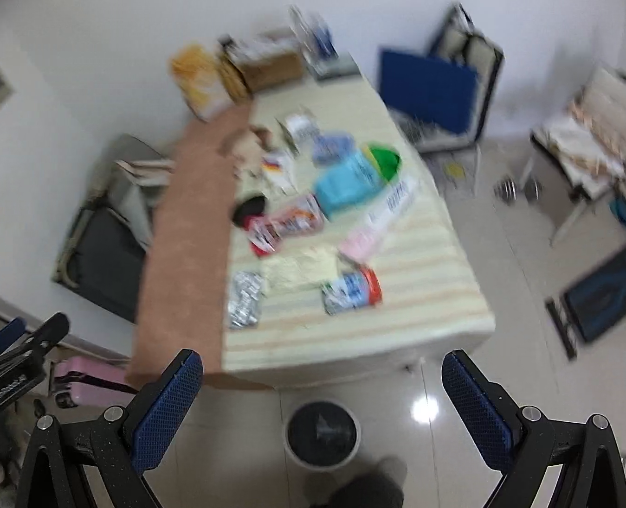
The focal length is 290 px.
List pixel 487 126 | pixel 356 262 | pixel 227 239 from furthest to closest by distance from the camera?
pixel 487 126
pixel 227 239
pixel 356 262

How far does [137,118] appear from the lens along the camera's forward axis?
1.15 m

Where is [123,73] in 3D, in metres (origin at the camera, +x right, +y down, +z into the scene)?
(-0.882, -0.849, 0.901)

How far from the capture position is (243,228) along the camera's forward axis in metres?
0.62

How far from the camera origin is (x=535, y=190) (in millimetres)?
1172

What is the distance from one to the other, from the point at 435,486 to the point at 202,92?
172.2cm

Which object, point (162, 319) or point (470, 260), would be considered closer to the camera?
point (162, 319)

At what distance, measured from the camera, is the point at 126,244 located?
120.4 cm

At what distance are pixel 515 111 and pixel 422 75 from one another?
837 mm

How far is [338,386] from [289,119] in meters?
0.96

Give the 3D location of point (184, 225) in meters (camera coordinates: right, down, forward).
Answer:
(-0.333, -0.078, 0.688)

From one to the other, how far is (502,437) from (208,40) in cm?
135.9

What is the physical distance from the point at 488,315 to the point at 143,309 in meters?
0.72

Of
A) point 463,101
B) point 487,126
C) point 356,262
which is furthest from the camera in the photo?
point 487,126

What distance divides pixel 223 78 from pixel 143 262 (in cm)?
97.4

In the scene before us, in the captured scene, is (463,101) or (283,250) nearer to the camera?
(283,250)

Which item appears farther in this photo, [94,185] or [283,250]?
[94,185]

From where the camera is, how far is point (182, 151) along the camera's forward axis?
0.91 m

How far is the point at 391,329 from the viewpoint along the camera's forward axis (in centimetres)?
43.7

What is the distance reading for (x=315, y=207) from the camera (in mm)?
600

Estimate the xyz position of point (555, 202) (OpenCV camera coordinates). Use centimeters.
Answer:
(140.0, -32.4, 120.1)

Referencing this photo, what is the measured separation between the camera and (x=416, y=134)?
1096 millimetres

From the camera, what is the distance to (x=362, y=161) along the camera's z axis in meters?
0.58
